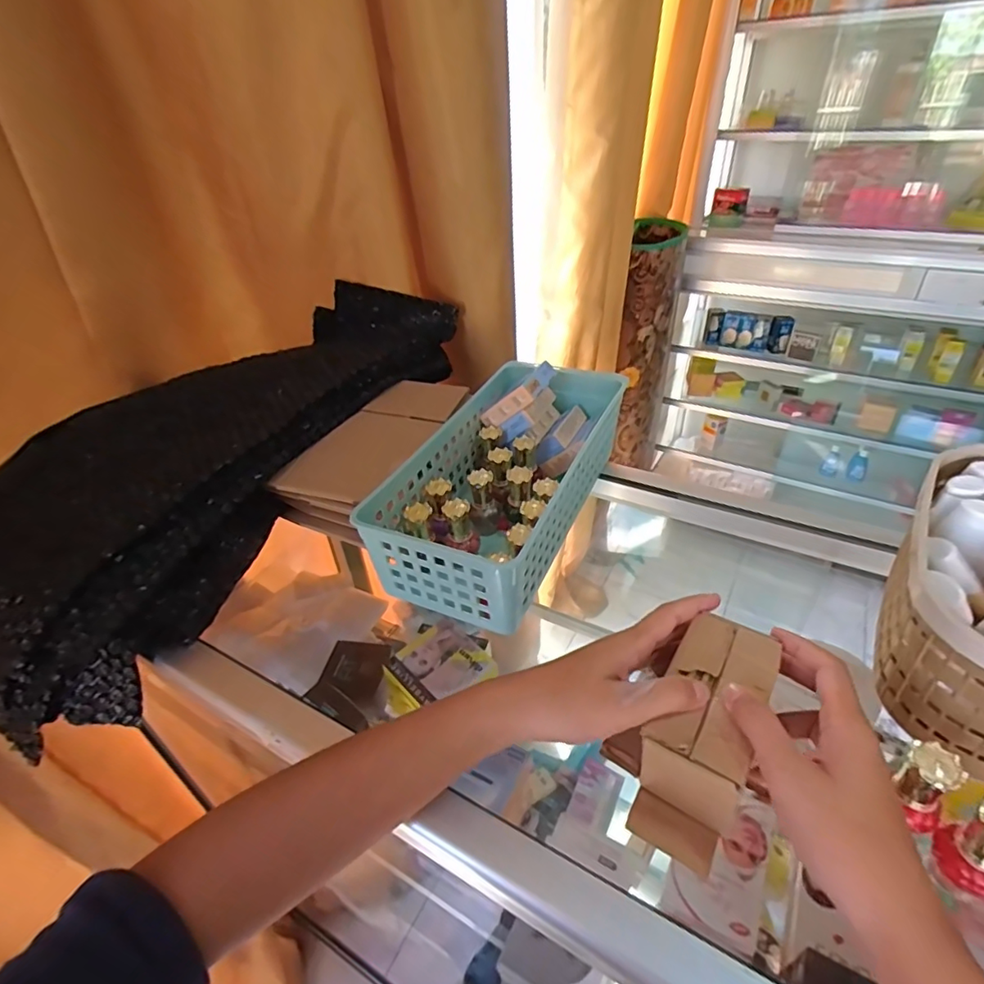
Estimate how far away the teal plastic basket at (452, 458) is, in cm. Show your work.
Edge pixels: (560, 368), (429, 611)
Real size ≈ 25.3 cm
Size in pixels = sqrt((560 - 429)^2 + (611 - 368)^2) = 276 px
Focal length ≈ 540 px
Depth = focal length * real size / size in pixels = 540 * 25.3 / 276 = 49.5 cm
